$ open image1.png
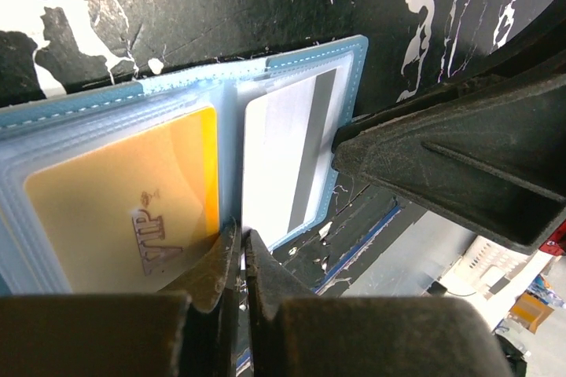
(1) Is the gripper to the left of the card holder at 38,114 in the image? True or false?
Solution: False.
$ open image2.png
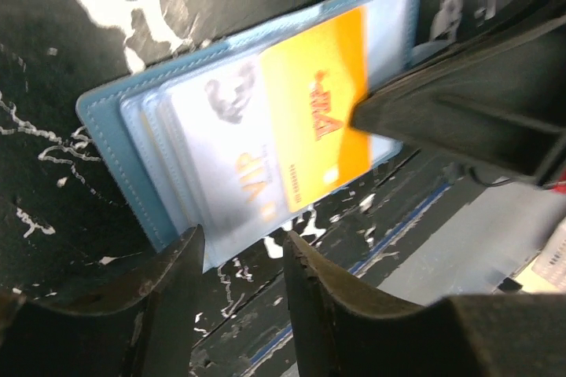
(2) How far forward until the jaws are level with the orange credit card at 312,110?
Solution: 4.4 cm.
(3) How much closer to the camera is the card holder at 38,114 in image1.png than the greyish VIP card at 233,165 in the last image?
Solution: 6.5 cm.
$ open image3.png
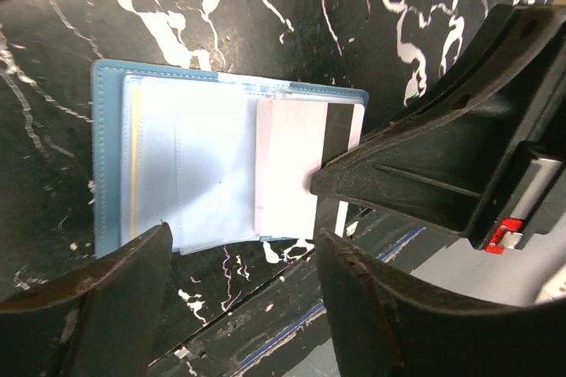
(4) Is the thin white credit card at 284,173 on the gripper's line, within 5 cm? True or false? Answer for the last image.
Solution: True.
